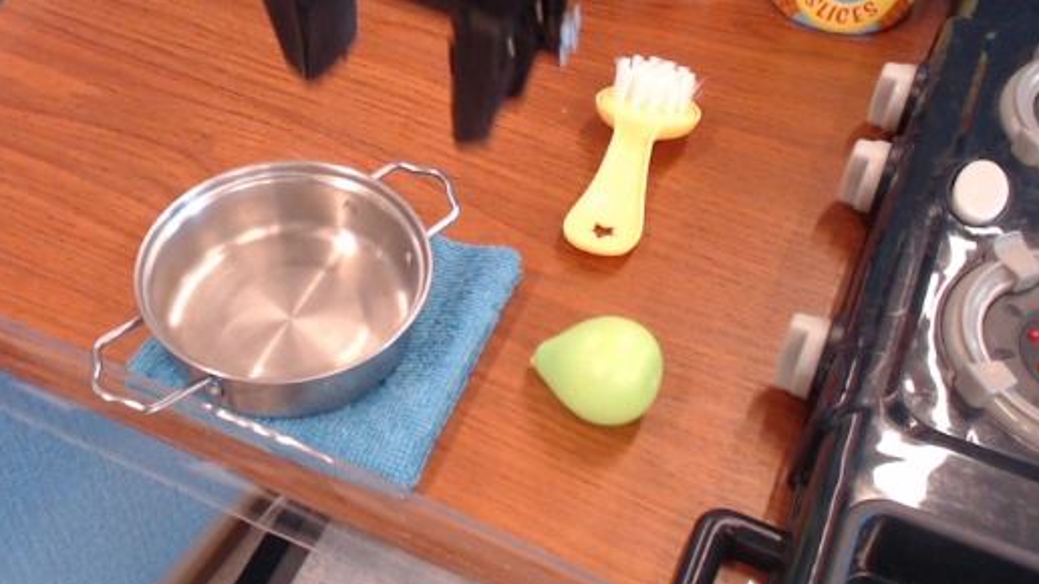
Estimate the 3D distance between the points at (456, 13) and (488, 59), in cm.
1.8
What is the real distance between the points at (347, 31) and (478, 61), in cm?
6.9
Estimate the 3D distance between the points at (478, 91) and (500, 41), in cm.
2.0
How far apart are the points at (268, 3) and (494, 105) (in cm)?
7.2
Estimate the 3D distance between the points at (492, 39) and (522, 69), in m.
0.039
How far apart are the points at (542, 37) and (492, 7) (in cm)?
1.5
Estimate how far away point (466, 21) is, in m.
0.303
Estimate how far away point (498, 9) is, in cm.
30.0
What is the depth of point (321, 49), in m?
0.357
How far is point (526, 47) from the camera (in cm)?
31.0
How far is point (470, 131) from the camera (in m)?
0.332
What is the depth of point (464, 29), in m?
0.304
